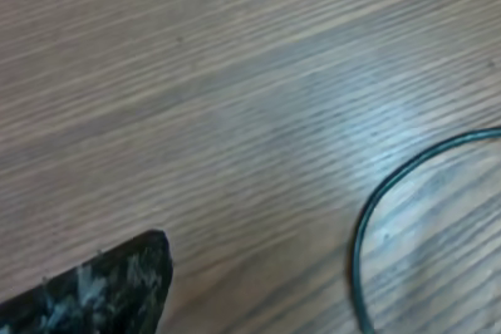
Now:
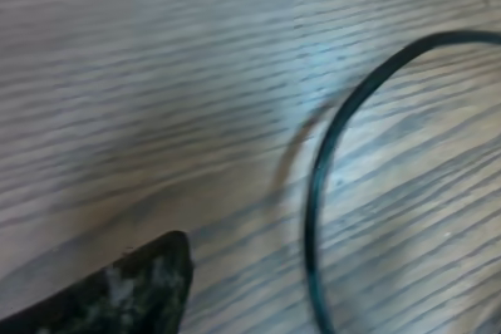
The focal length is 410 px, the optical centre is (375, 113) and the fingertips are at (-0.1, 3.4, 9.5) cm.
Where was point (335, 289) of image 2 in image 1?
[392, 329]
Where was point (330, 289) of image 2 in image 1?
[388, 329]
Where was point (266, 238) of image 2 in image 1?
[334, 287]
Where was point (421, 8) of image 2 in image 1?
[436, 81]
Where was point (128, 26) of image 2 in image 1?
[216, 136]
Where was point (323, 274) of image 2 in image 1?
[378, 317]
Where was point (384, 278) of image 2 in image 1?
[438, 315]
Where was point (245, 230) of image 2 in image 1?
[318, 282]
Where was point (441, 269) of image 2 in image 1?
[489, 303]
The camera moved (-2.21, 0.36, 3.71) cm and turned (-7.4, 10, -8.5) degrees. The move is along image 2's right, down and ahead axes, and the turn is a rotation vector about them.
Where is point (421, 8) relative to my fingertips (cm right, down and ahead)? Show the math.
Match in image 1: (436, 81)
Lens distortion: small
Corrected for the turn = (436, 81) rotated by (7.4, -10, 8.5) degrees = (373, 32)
Parallax in x = 373 - 421 = -48 px
Pixels from centre = 373 - 375 = -2 px
Depth = (focal length × move right - pixels from centre × move ahead) / parallax = (410 × (-2.21) - (-2) × 3.71) / (-48) = (-906.1 - (-7.42)) / (-48) = -898.68 / (-48) = 18.7 cm
Right of the camera = (x - centre x) × depth / focal length = (421 - 375) × 18.7 / 410 = 2.1 cm
Down from the camera = (y - centre y) × depth / focal length = (8 - 113) × 18.7 / 410 = -4.8 cm
From the fingertips = (right, down, depth) - fingertips = (2.1, -4.8, 18.7) - (-0.1, 3.4, 9.5) = (2.2, -8.2, 9.2) cm
Between the fingers? no
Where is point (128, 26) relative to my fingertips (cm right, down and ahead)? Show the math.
Match in image 1: (216, 136)
Lens distortion: small
Corrected for the turn = (216, 136) rotated by (7.4, -10, 8.5) degrees = (128, 51)
Parallax in y = 51 - 26 = 25 px
Pixels from centre = 51 - 113 = -62 px
Depth = (focal length × move down - pixels from centre × move ahead) / parallax = (410 × 0.36 - (-62) × 3.71) / 25 = (147.6 - (-230.02)) / 25 = 377.62 / 25 = 15.1 cm
Right of the camera = (x - centre x) × depth / focal length = (128 - 375) × 15.1 / 410 = -9.1 cm
Down from the camera = (y - centre y) × depth / focal length = (26 - 113) × 15.1 / 410 = -3.2 cm
From the fingertips = (right, down, depth) - fingertips = (-9.1, -3.2, 15.1) - (-0.1, 3.4, 9.5) = (-9.0, -6.6, 5.6) cm
Between the fingers? no
